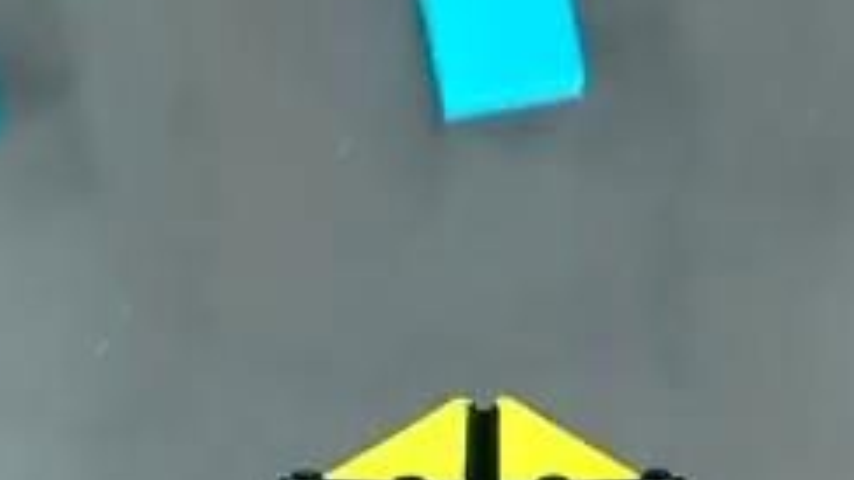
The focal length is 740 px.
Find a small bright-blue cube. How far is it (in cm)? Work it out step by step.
Location: (498, 15)
Edges: (432, 48), (576, 19)
Apparent size = √((576 − 432)² + (48 − 19)²) = 147 px
Physical size ≈ 3.1 cm
Depth = focal length × physical size ÷ apparent size = 740 × 3.1 ÷ 147 = 15.6 cm
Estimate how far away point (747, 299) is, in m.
0.186
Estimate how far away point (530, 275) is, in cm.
18.2
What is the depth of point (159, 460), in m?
0.175
